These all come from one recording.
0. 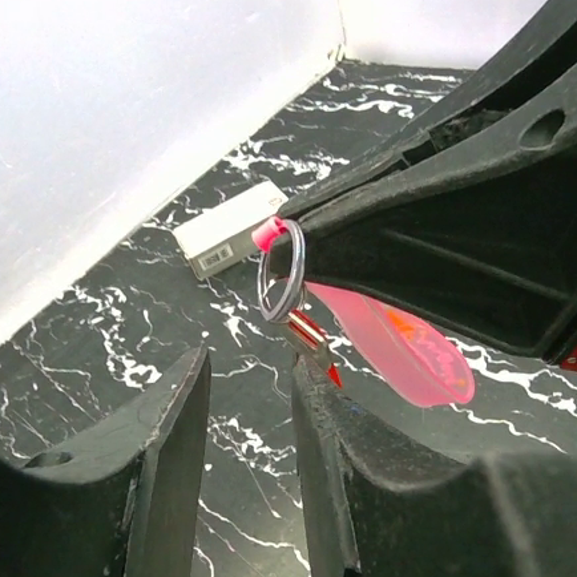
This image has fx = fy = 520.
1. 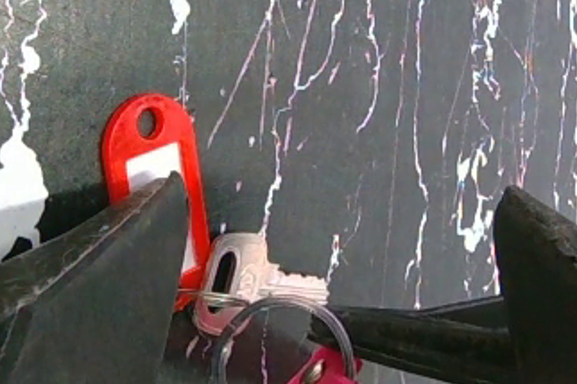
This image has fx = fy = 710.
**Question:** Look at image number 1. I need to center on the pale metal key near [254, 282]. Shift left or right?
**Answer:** left

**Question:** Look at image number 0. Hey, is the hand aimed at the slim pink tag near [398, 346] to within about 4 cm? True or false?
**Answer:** false

